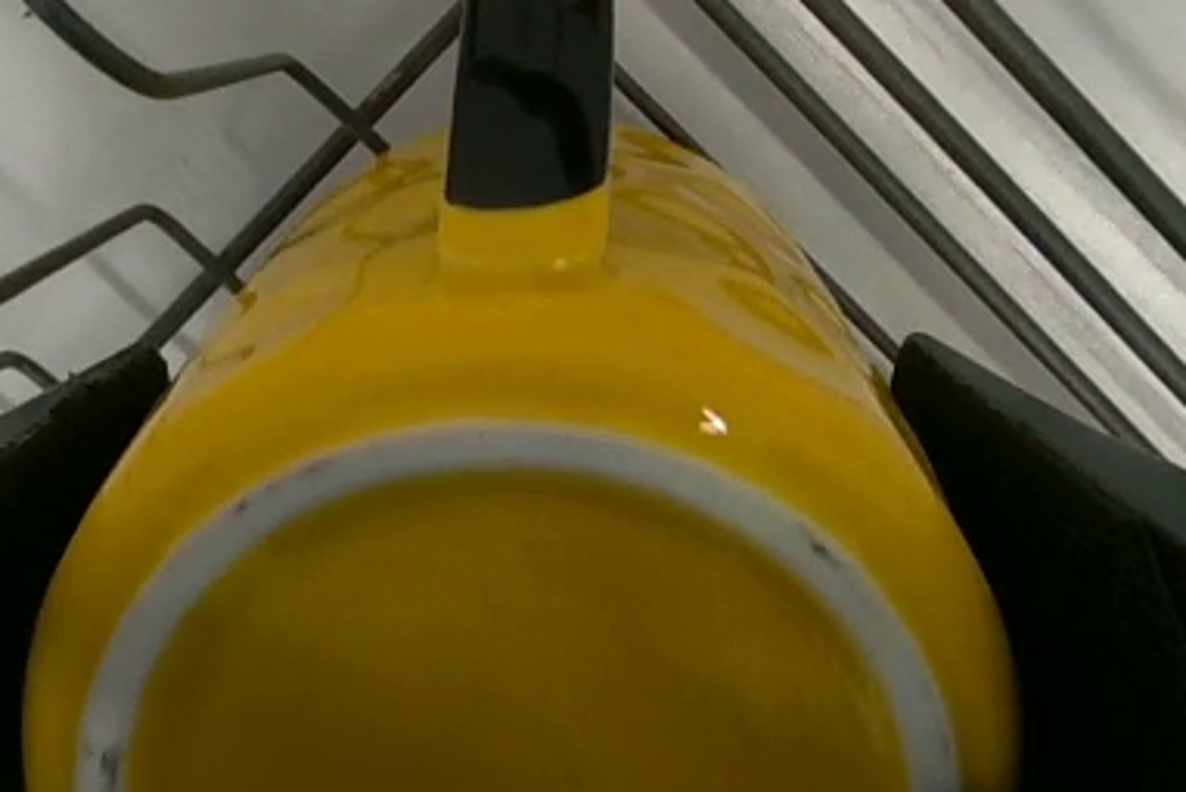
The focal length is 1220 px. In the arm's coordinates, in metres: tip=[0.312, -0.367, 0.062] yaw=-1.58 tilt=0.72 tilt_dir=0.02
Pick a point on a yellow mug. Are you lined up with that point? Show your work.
Yellow mug: pixel (520, 650)
Spot straight below the gripper: (519, 368)
Offset right in the picture: about 0.002 m
Offset up in the picture: about 0.001 m
Picture right, in the arm's axes = (cos(yaw), sin(yaw)) = (cos(-1.58), sin(-1.58)) = (-0.009, -1.000)
Picture up, in the arm's axes = (-sin(yaw), cos(yaw)) = (1.000, -0.009)
Move = offset right * picture right + offset up * picture up = 0.002 * (-0.009, -1.000) + 0.001 * (1.000, -0.009) = (0.001, -0.002) m
Goal = tip + move = (0.312, -0.367) + (0.001, -0.002) = (0.313, -0.369) m
Distance to move = sqrt(0.001^2 + (-0.002)^2) = 0.002 m
Lined up (within 0.02 m)? 0.002 < 0.02, so yes
